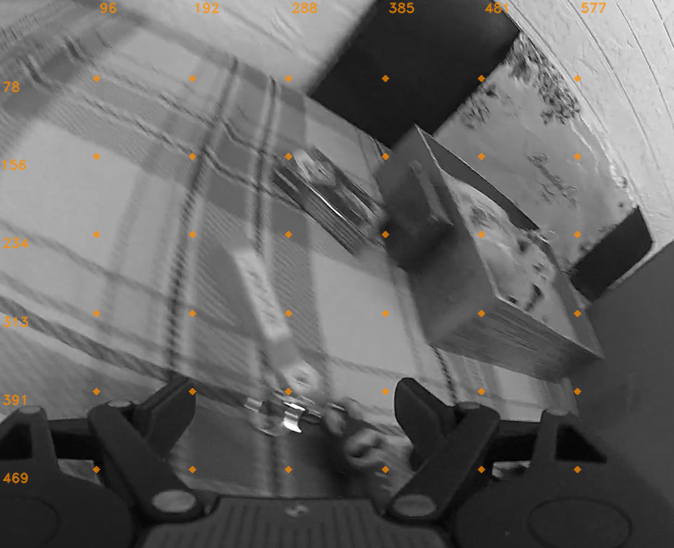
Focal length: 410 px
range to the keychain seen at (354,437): 0.18 metres
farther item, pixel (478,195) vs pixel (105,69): Pixel (478,195)
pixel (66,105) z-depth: 0.20 metres
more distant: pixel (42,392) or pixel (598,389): Pixel (598,389)
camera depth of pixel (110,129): 0.21 metres
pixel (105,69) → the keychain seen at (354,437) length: 0.29 metres
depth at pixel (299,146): 0.35 metres
